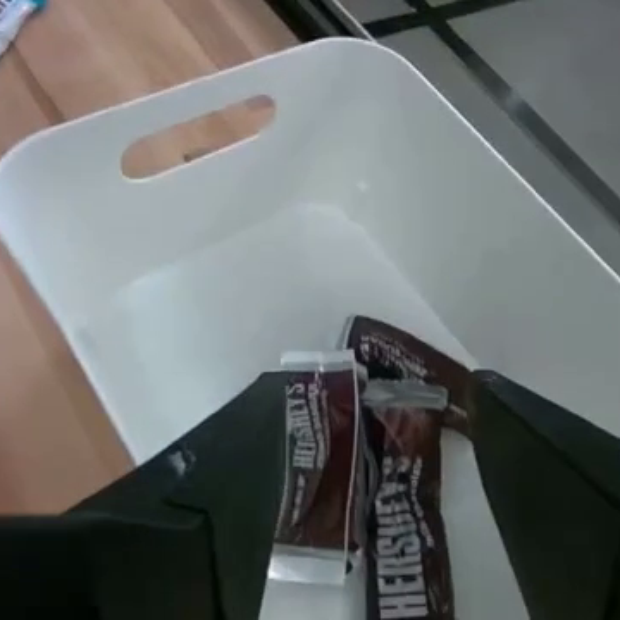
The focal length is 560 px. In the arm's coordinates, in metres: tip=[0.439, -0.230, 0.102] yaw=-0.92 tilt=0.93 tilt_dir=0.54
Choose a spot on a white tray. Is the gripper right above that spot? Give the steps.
White tray: at (515, 243)
Where the gripper would land: (339, 498)
Gap right in the picture ≈ 0.054 m
Gap up in the picture ≈ 0.074 m
Picture right, in the arm's axes = (cos(yaw), sin(yaw)) = (cos(-0.92), sin(-0.92)) = (0.606, -0.796)
Picture up, in the arm's axes = (-sin(yaw), cos(yaw)) = (0.796, 0.606)
Move = gap right × picture right + gap up × picture up = 0.054 × (0.606, -0.796) + 0.074 × (0.796, 0.606) = (0.092, 0.002) m
Target = tip + move = (0.439, -0.230) + (0.092, 0.002) = (0.531, -0.228) m
Length of the move = √(0.092² + 0.002²) = 0.092 m
Lined up (within 0.02 m)? 0.092 ≥ 0.02, so no
